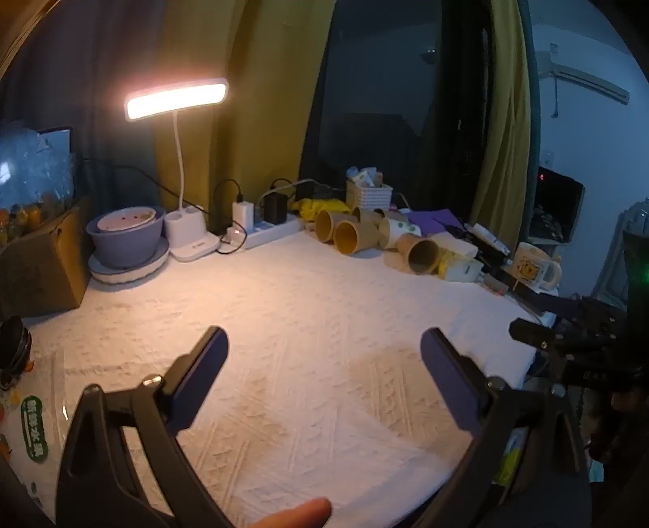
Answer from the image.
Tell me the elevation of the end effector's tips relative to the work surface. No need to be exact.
Approx. 13 cm.

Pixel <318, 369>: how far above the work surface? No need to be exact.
Approx. 0 cm.

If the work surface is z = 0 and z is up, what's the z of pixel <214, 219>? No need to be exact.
Approx. 4 cm.

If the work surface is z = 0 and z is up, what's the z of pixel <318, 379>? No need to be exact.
Approx. 0 cm.

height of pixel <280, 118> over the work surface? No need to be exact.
Approx. 27 cm.

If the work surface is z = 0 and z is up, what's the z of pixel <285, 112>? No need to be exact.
Approx. 28 cm.

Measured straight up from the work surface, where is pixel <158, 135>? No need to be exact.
Approx. 23 cm.

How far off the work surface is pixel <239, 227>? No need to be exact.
Approx. 3 cm.

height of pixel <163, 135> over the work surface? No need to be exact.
Approx. 23 cm.

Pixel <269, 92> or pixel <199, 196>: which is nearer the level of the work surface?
Pixel <199, 196>.

